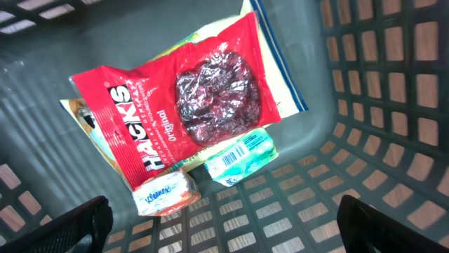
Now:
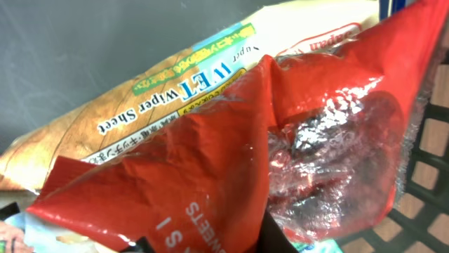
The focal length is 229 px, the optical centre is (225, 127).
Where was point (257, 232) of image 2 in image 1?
on the gripper
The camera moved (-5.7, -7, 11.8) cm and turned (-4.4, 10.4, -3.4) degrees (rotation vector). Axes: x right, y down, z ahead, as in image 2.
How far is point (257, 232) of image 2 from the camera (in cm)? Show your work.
Same point in image 1: it moves with the camera, so can't triangulate
Depth ~ 6.6 cm
